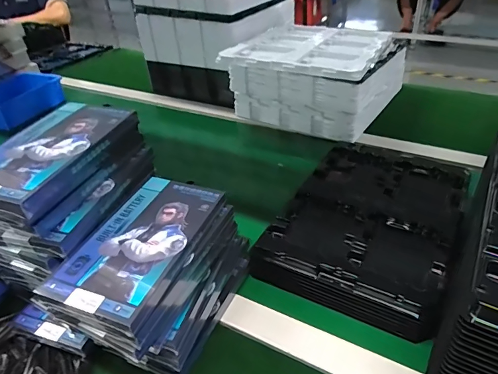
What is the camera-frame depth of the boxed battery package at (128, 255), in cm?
36.0
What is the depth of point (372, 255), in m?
0.50
